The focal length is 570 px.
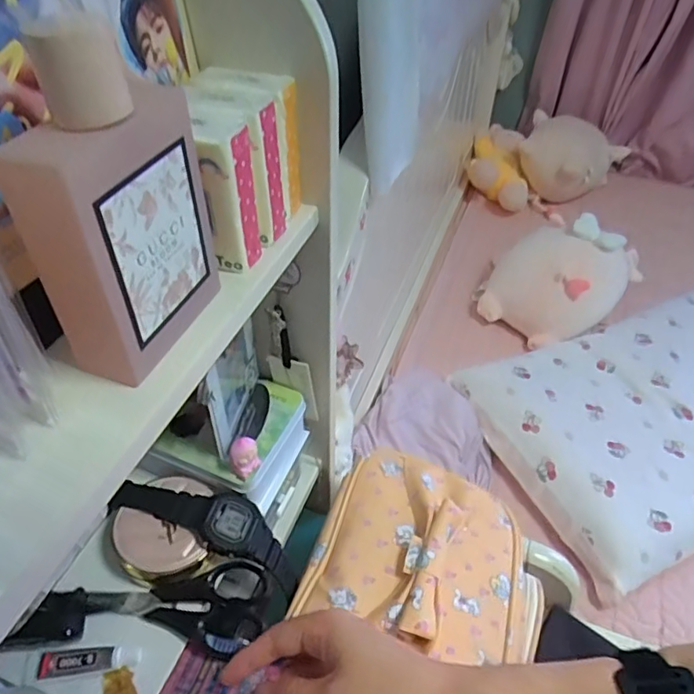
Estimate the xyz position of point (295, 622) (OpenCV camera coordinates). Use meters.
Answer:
(-0.030, 0.161, 0.336)

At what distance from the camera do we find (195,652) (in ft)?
1.168

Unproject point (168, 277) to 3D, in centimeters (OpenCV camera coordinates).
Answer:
(-7.5, -2.9, 23.9)

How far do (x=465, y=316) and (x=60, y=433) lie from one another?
109.4 centimetres

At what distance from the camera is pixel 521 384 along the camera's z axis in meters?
1.019

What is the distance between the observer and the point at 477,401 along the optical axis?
3.328 ft

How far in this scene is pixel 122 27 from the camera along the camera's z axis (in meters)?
0.249

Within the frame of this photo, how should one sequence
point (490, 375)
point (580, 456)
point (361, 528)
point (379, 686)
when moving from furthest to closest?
point (490, 375) > point (580, 456) > point (361, 528) > point (379, 686)

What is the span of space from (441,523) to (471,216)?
1.134 m

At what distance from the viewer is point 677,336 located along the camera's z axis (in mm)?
1111

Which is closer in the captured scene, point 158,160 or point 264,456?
point 158,160

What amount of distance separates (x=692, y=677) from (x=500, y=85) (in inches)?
60.84

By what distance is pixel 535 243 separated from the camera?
3.752ft

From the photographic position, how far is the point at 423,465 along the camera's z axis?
51.0cm

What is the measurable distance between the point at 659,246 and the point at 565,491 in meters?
0.858

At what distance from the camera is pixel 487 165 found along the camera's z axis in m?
1.471

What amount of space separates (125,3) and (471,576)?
42.1cm

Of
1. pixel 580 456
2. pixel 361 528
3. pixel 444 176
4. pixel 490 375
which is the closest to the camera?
pixel 361 528

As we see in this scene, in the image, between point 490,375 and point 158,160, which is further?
point 490,375

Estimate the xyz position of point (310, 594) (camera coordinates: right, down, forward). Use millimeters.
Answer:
(-26, 178, 414)

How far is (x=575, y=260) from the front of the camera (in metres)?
1.119

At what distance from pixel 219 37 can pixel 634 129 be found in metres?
2.001

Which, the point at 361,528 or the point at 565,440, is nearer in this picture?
the point at 361,528
